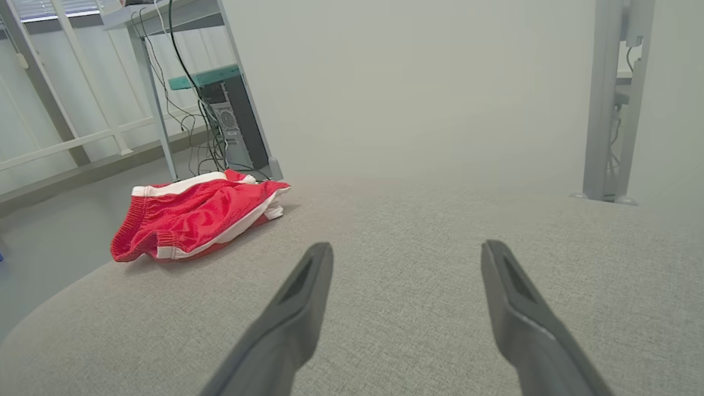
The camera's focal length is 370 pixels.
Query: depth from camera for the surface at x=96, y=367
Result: 31.3 centimeters
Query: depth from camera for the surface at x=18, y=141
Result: 203.8 centimeters
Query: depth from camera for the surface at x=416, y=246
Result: 34.8 centimeters
